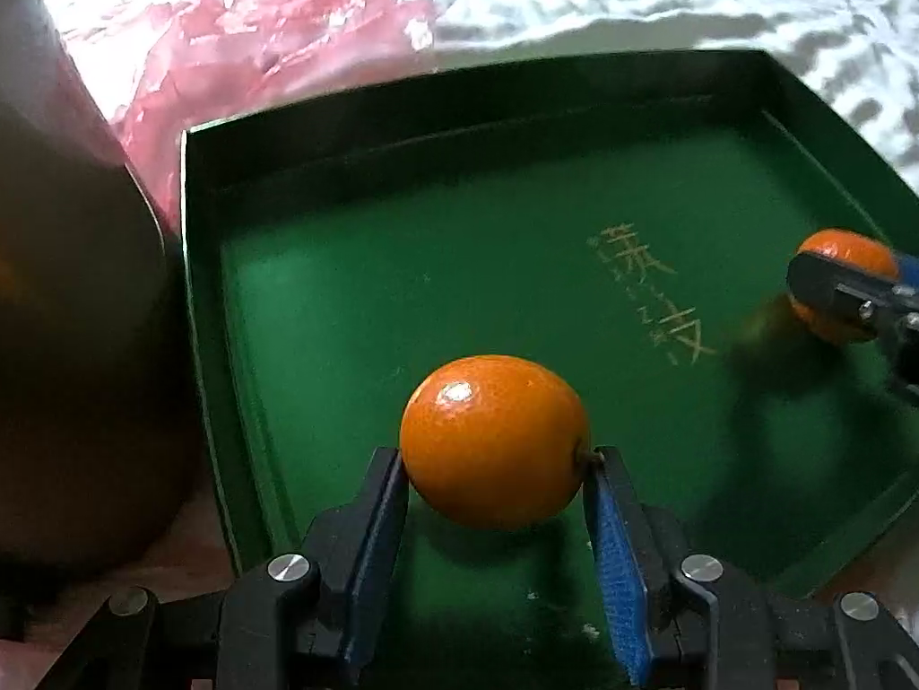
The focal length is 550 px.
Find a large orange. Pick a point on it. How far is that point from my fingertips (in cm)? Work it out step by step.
Where the fingertips would meet: at (489, 464), depth: about 13.1 cm
Large orange: at (495, 438), depth: about 10.4 cm
Ahead = object depth - fingertip depth = 10.4 - 13.1 = -2.7 cm
Right of the fingertips: about 0.1 cm
Down from the fingertips: about -1.2 cm
Distance = sqrt(ahead^2 + right^2 + down^2) = sqrt((-2.7)^2 + 0.1^2 + (-1.2)^2) = 3.0 cm
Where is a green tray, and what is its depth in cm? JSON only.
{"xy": [604, 219], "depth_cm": 20.8}
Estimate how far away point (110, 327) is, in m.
0.106
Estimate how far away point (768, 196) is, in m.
0.231
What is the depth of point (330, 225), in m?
0.193
